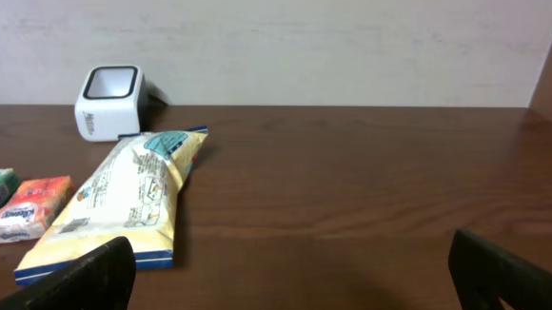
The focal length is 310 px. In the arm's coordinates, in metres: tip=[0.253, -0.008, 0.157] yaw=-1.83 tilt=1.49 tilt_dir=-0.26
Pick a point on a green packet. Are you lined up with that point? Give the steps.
Green packet: at (2, 182)
Going straight down, the gripper lands: below the picture
Error right in the picture: about -0.320 m
Error up in the picture: about 0.216 m
Picture right, in the arm's axes = (cos(yaw), sin(yaw)) = (cos(-1.83), sin(-1.83)) = (-0.256, -0.967)
Picture up, in the arm's axes = (-sin(yaw), cos(yaw)) = (0.967, -0.256)
Move = error right * picture right + error up * picture up = -0.320 * (-0.256, -0.967) + 0.216 * (0.967, -0.256) = (0.291, 0.254) m
Target = tip + move = (0.253, -0.008) + (0.291, 0.254) = (0.544, 0.246) m
Length of the move = sqrt(0.291^2 + 0.254^2) = 0.386 m
Lined up (within 0.02 m)? 0.386 >= 0.02, so no
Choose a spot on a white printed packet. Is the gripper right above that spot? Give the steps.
White printed packet: at (123, 203)
Going straight down, the gripper lands: below the picture
Error right in the picture: about -0.161 m
Error up in the picture: about 0.173 m
Picture right, in the arm's axes = (cos(yaw), sin(yaw)) = (cos(-1.83), sin(-1.83)) = (-0.256, -0.967)
Picture up, in the arm's axes = (-sin(yaw), cos(yaw)) = (0.967, -0.256)
Move = error right * picture right + error up * picture up = -0.161 * (-0.256, -0.967) + 0.173 * (0.967, -0.256) = (0.209, 0.111) m
Target = tip + move = (0.253, -0.008) + (0.209, 0.111) = (0.462, 0.103) m
Length of the move = sqrt(0.209^2 + 0.111^2) = 0.237 m
Lined up (within 0.02 m)? 0.237 >= 0.02, so no
